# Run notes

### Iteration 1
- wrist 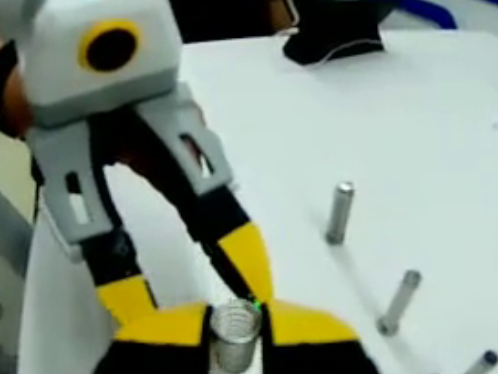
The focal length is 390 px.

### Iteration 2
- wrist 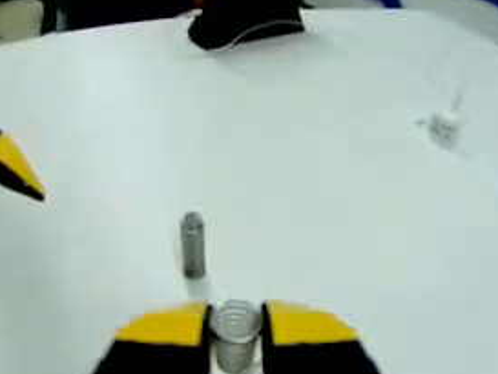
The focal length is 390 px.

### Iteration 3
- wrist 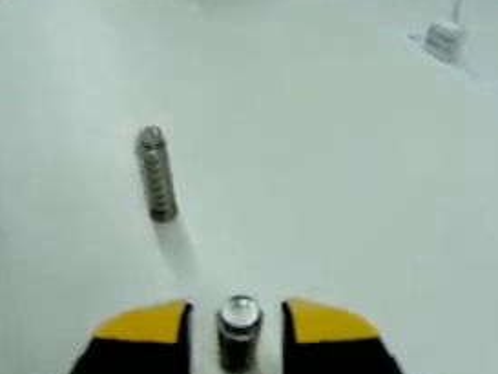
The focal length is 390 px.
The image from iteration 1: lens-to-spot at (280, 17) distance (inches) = 42.5
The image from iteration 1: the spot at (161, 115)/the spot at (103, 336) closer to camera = spot at (161, 115)
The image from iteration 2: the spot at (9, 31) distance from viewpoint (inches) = 104.9
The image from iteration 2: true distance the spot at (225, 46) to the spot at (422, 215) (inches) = 16.8
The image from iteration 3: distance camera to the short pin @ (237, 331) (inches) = 4.6
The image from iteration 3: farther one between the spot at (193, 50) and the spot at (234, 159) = spot at (193, 50)
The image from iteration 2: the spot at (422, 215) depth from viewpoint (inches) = 13.0
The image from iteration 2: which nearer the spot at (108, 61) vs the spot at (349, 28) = spot at (108, 61)
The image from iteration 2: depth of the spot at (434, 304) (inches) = 10.2
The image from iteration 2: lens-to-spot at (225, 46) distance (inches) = 23.7
